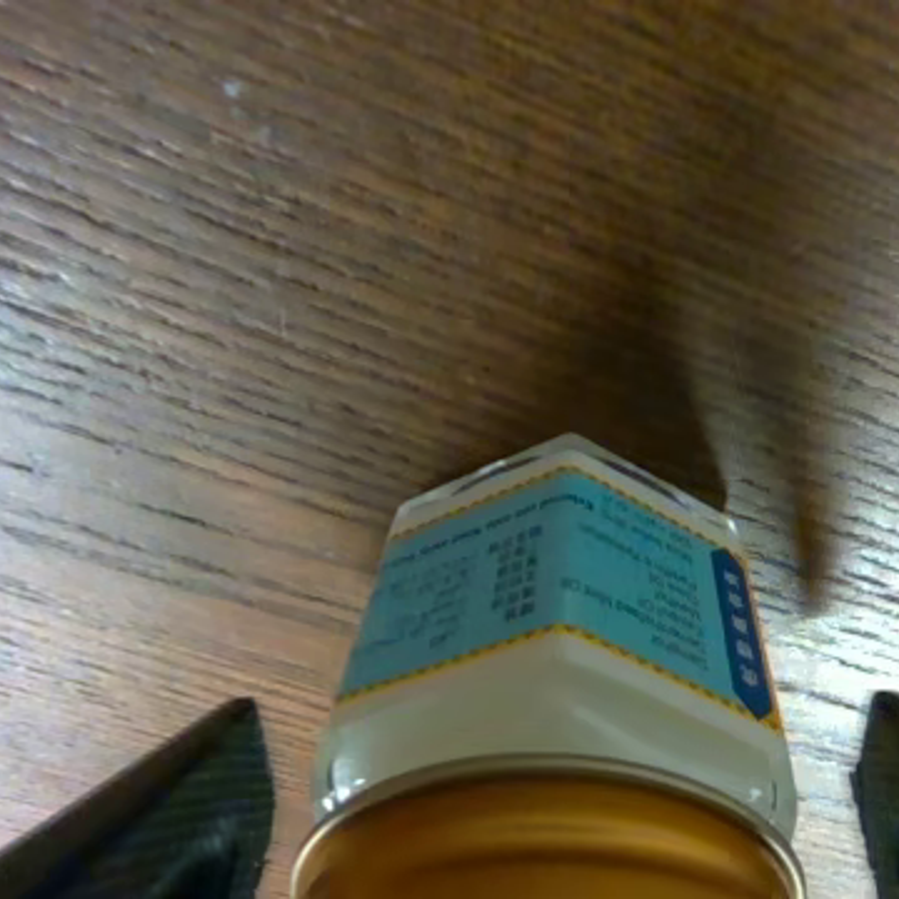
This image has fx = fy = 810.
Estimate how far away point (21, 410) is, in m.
0.09
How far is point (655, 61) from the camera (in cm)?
7.0
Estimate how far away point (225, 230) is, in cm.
8.0
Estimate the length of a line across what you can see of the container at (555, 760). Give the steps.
Real span ≈ 3.7 cm
Edges: (347, 667), (766, 665)
Apparent span = √((766 - 347)² + (667 - 665)²) = 419 px
